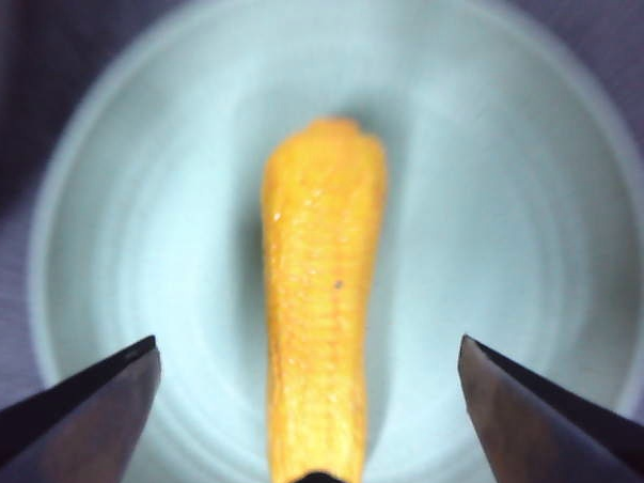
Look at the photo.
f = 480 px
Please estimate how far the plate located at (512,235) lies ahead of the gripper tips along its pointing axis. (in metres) 0.050m.
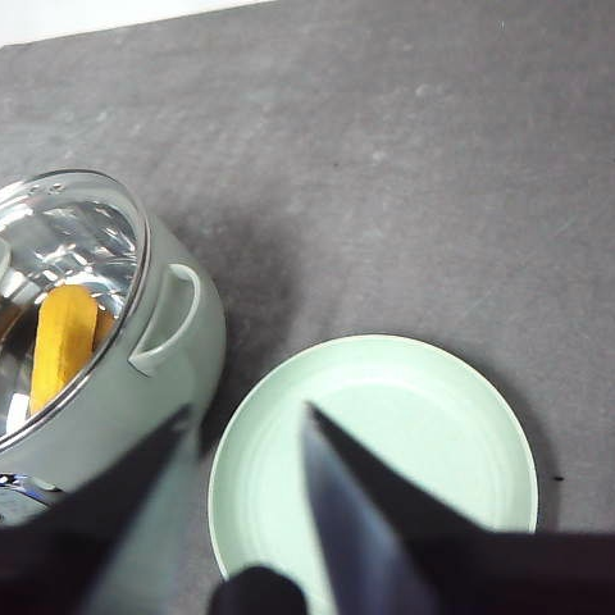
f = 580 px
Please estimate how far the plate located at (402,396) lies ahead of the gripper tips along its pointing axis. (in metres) 0.223m.
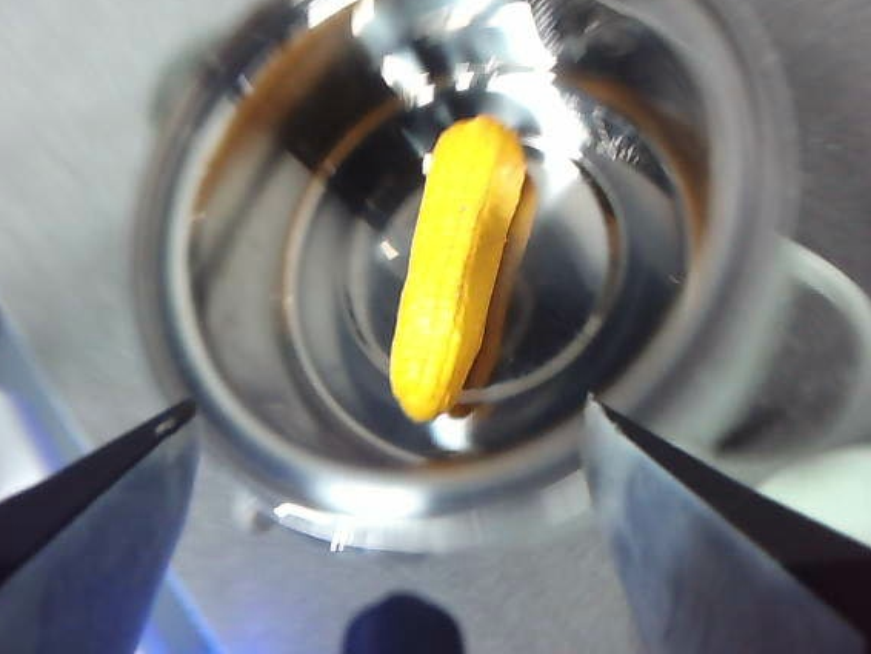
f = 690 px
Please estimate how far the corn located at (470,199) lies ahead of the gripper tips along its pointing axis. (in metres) 0.159m.
